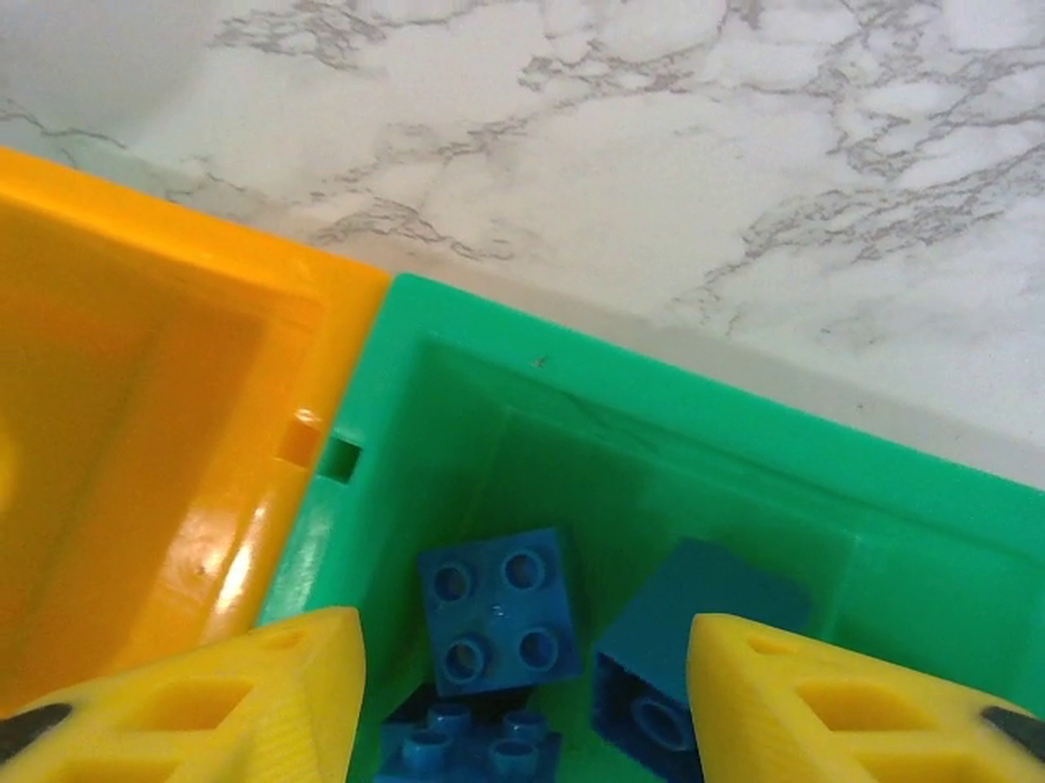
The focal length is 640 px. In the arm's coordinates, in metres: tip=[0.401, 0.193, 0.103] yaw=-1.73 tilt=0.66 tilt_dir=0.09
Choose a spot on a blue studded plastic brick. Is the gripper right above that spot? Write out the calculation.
Blue studded plastic brick: pixel (498, 615)
Going straight down, the gripper lands at: (565, 610)
Offset right in the picture ≈ -0.015 m
Offset up in the picture ≈ -0.001 m
Picture right, in the arm's axes = (cos(yaw), sin(yaw)) = (cos(-1.73), sin(-1.73)) = (-0.159, -0.987)
Picture up, in the arm's axes = (-sin(yaw), cos(yaw)) = (0.987, -0.159)
Move = offset right × picture right + offset up × picture up = -0.015 × (-0.159, -0.987) + (-0.001) × (0.987, -0.159) = (0.001, 0.015) m
New position = tip + move = (0.401, 0.193) + (0.001, 0.015) = (0.402, 0.208) m
Length of the move = √(0.001² + 0.015²) = 0.015 m
Lined up (within 0.02 m)? 0.015 < 0.02, so yes
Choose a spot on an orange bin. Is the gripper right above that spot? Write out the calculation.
Orange bin: pixel (180, 346)
Going straight down, the gripper lands at: (565, 610)
Offset right in the picture ≈ -0.129 m
Offset up in the picture ≈ 0.074 m
Picture right, in the arm's axes = (cos(yaw), sin(yaw)) = (cos(-1.73), sin(-1.73)) = (-0.159, -0.987)
Picture up, in the arm's axes = (-sin(yaw), cos(yaw)) = (0.987, -0.159)
Move = offset right × picture right + offset up × picture up = -0.129 × (-0.159, -0.987) + 0.074 × (0.987, -0.159) = (0.094, 0.116) m
New position = tip + move = (0.401, 0.193) + (0.094, 0.116) = (0.495, 0.309) m
Length of the move = √(0.094² + 0.116²) = 0.149 m
Lined up (within 0.02 m)? 0.149 ≥ 0.02, so no
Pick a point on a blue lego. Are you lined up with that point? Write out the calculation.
Blue lego: pixel (640, 710)
Going straight down, the gripper lands at: (565, 610)
Offset right in the picture ≈ 0.015 m
Offset up in the picture ≈ -0.018 m
Picture right, in the arm's axes = (cos(yaw), sin(yaw)) = (cos(-1.73), sin(-1.73)) = (-0.159, -0.987)
Picture up, in the arm's axes = (-sin(yaw), cos(yaw)) = (0.987, -0.159)
Move = offset right × picture right + offset up × picture up = 0.015 × (-0.159, -0.987) + (-0.018) × (0.987, -0.159) = (-0.020, -0.012) m
New position = tip + move = (0.401, 0.193) + (-0.020, -0.012) = (0.381, 0.181) m
Length of the move = √((-0.020)² + (-0.012)²) = 0.023 m
Lined up (within 0.02 m)? 0.023 ≥ 0.02, so no
